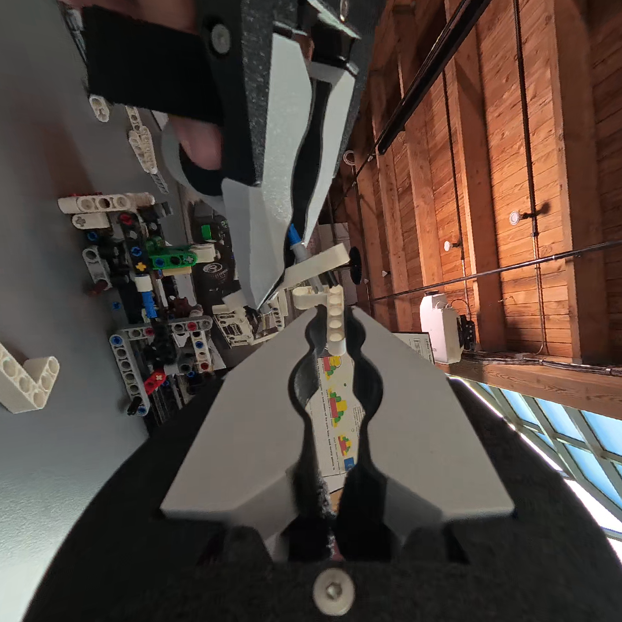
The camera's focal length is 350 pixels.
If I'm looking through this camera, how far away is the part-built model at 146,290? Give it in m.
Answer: 0.201 m
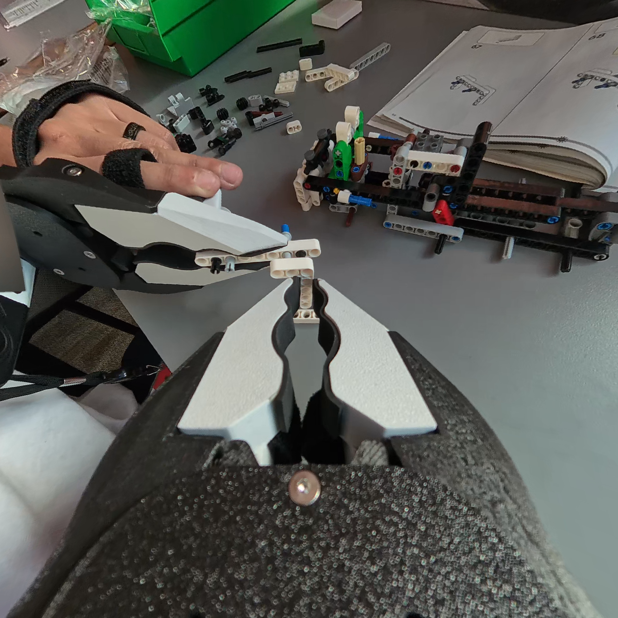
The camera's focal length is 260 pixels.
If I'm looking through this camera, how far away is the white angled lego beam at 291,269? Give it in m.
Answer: 0.137 m
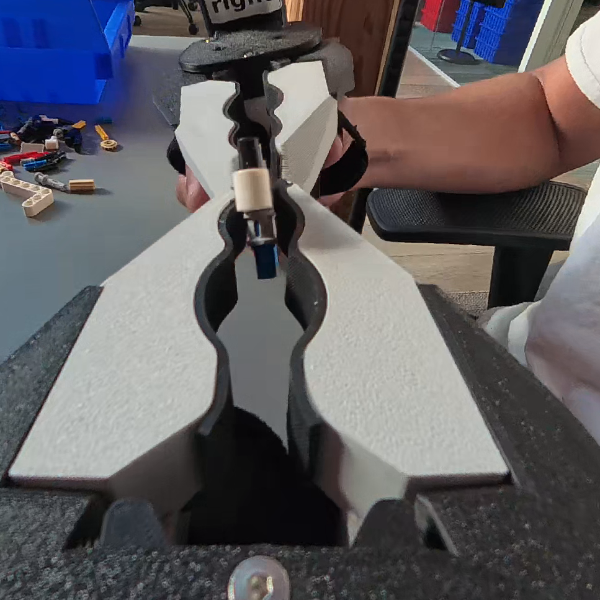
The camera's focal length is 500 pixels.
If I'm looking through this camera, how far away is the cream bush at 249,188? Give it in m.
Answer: 0.110 m
